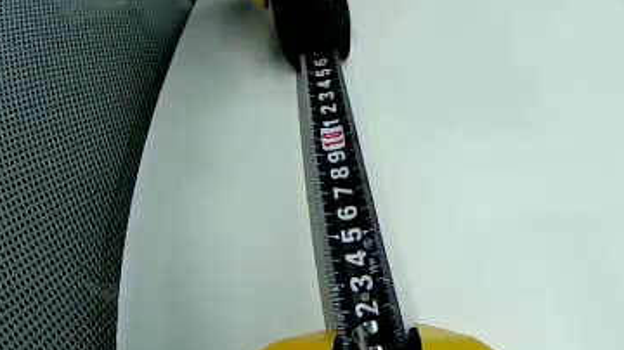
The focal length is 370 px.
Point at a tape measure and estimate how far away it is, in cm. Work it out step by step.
Pixel: (349, 248)
Edges: (314, 220), (373, 205)
Apparent span = √((373 - 314)² + (220 - 205)²) = 61 px
True span ≈ 2.4 cm
Depth = focal length · true span / apparent span = 370 · 2.4 / 61 = 14.6 cm
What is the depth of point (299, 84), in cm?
20.8
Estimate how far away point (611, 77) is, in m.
0.204
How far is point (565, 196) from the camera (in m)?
0.157
